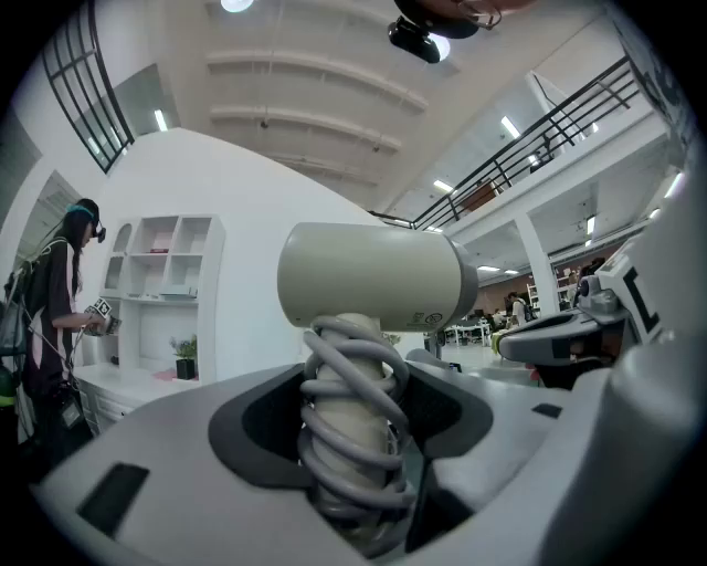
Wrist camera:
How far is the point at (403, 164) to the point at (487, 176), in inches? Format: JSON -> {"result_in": 106.5}
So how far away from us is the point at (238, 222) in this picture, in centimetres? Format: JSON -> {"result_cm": 121.6}
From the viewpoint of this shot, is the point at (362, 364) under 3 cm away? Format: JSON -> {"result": false}
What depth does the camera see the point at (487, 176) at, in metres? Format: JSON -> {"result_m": 2.621}
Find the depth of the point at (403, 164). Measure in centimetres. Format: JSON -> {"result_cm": 450.0}
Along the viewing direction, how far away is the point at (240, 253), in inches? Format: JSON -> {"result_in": 46.4}
